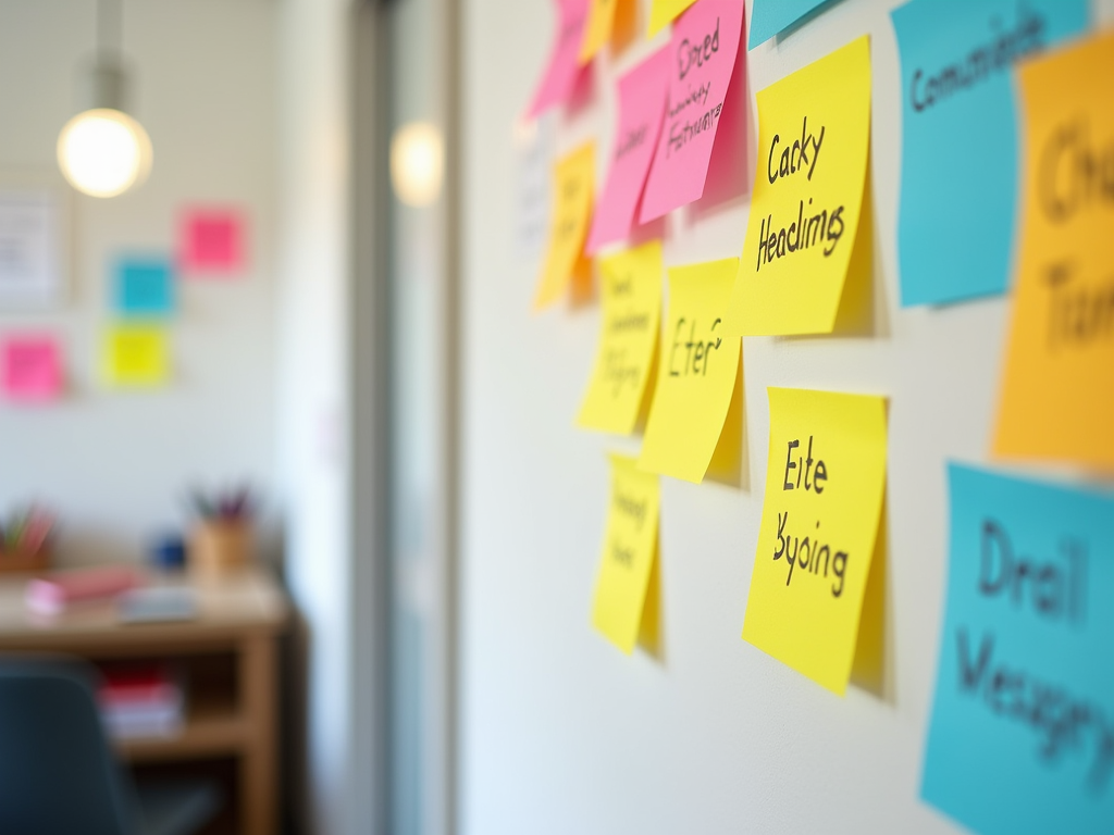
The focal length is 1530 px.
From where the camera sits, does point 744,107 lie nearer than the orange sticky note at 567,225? Yes
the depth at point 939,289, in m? Its depth is about 0.481 m.
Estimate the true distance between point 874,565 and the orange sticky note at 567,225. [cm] About 22.4 cm, straight-line.
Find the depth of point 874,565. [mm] Point 874,565 sits about 496 mm away.
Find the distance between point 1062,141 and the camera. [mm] Around 452 mm.
